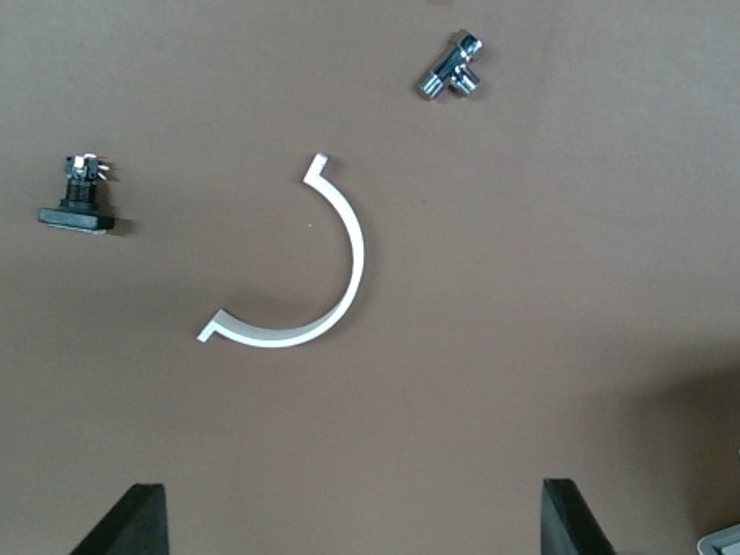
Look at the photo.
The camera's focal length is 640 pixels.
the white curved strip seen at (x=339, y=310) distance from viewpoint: 563 mm.
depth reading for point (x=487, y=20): 503 mm.
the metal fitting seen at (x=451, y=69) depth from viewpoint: 504 mm.
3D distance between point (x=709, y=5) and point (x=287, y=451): 536 mm.
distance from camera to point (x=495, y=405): 589 mm.
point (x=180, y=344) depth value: 590 mm.
